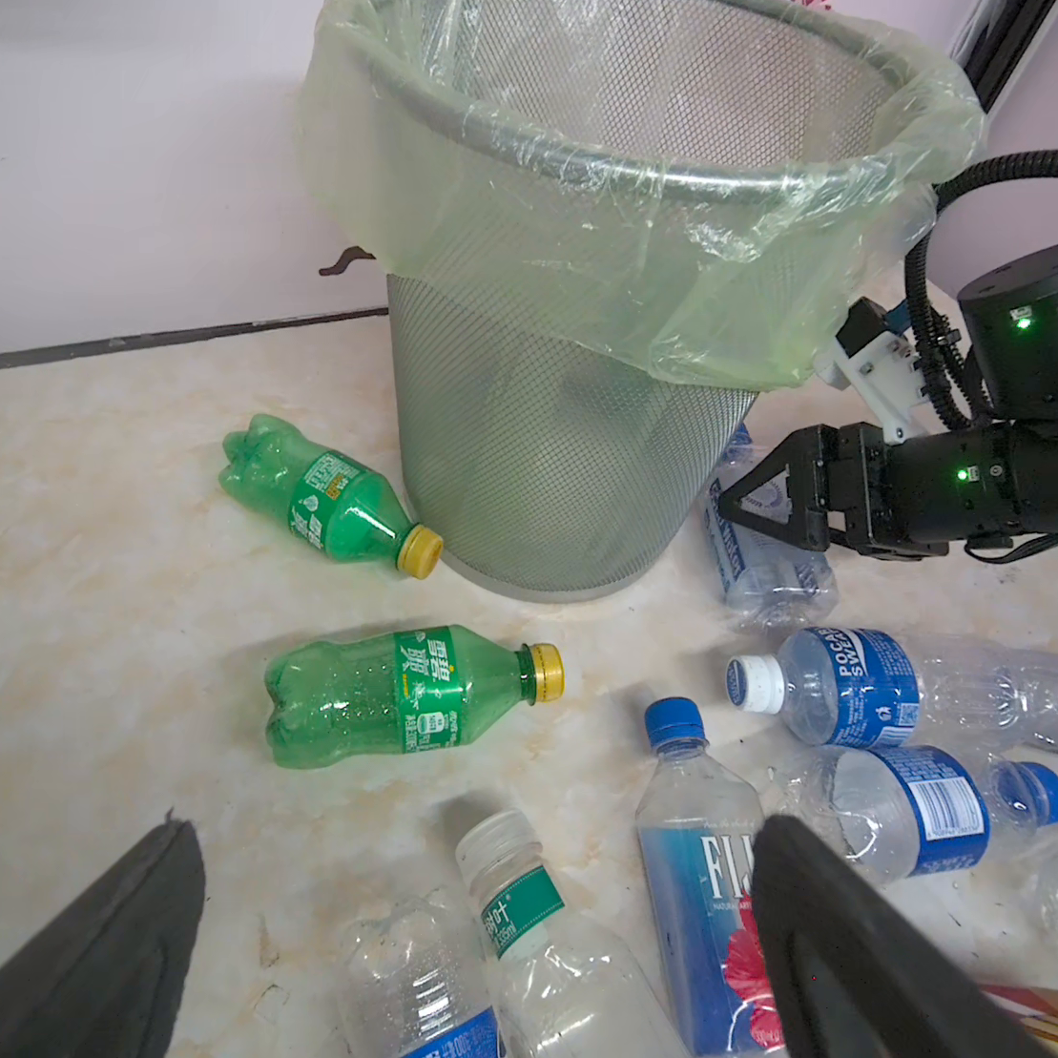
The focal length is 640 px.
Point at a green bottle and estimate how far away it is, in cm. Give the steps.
Location: (412, 691)
Edges: (273, 711), (561, 666)
Apparent size = sqrt((561 - 273)^2 + (711 - 666)^2) = 291 px
True size ≈ 15.5 cm
Depth = focal length * true size / apparent size = 640 * 15.5 / 291 = 34.1 cm
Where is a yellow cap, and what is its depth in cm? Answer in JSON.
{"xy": [418, 555], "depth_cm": 40.2}
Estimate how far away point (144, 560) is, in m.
0.43
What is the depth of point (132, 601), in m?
0.41
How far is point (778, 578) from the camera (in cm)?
41.5
